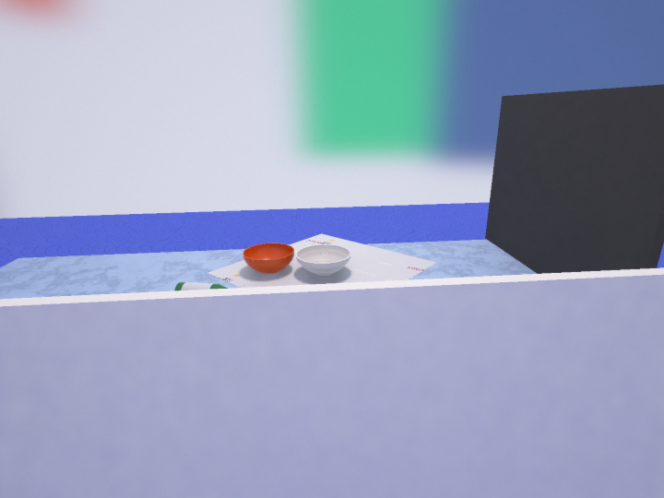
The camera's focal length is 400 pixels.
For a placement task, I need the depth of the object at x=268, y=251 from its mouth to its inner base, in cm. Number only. 5.0
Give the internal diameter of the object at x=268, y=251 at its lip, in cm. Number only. 12.9
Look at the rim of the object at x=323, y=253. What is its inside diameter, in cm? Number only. 13.7
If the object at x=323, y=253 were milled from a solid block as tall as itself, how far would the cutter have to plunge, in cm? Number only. 4.4
